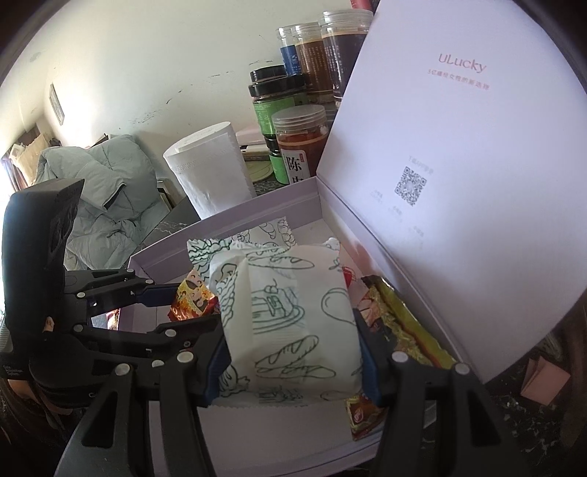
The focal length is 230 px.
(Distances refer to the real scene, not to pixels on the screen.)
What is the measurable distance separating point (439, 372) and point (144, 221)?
3.006ft

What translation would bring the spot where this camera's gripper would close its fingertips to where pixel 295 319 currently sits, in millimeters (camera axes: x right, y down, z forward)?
(0, -11, -43)

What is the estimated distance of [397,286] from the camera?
0.14 meters

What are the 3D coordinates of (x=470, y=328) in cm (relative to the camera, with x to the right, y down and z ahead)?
(9.0, 3.7, 8.2)

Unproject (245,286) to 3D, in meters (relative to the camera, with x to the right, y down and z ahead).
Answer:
(-0.019, 0.014, 0.093)

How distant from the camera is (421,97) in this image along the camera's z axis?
96 millimetres

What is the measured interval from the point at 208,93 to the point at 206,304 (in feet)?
1.60

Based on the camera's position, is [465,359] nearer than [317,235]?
Yes

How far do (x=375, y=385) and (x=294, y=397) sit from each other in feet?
0.12

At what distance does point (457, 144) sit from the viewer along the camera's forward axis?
83 millimetres

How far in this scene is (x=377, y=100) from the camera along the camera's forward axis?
13.1 cm

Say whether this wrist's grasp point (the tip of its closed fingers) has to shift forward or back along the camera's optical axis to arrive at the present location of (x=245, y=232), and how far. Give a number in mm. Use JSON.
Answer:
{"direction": "forward", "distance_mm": 74}

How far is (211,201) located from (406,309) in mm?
197

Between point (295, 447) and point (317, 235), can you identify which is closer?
point (295, 447)

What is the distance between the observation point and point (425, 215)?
0.11m

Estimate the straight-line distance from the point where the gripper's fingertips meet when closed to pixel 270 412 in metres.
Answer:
0.08

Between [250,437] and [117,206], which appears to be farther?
[117,206]

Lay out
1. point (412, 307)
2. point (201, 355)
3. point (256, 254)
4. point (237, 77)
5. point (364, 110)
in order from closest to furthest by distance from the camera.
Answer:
point (201, 355) → point (256, 254) → point (412, 307) → point (364, 110) → point (237, 77)

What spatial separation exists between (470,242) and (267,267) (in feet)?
0.33

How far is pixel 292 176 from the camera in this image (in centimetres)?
25.3

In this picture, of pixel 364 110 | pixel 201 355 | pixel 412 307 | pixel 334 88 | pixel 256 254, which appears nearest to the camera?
pixel 201 355

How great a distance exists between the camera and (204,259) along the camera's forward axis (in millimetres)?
112

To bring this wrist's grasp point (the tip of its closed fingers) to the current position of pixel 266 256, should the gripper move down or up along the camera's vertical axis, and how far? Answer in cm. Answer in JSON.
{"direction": "up", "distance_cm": 3.5}

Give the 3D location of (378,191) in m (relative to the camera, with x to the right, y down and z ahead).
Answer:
(0.060, -0.043, 0.144)

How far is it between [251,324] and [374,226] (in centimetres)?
10.9

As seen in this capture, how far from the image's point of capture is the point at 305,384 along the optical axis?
0.08 m

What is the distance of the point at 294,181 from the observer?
10.13 inches
